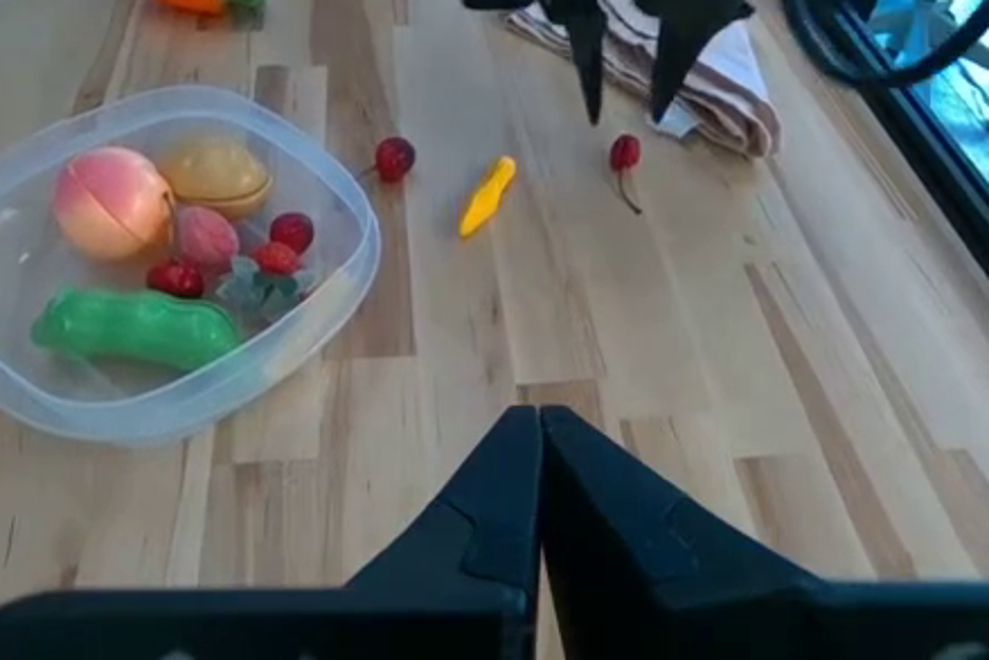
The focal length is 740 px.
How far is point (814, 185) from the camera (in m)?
0.431
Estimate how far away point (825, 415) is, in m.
0.334
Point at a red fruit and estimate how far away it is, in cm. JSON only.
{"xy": [174, 278], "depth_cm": 31.9}
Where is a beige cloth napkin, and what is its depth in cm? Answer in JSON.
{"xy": [724, 109], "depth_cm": 43.6}
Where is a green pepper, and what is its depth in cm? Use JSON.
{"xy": [149, 327], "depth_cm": 29.6}
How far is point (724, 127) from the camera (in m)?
0.439
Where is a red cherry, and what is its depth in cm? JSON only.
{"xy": [278, 260], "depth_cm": 32.1}
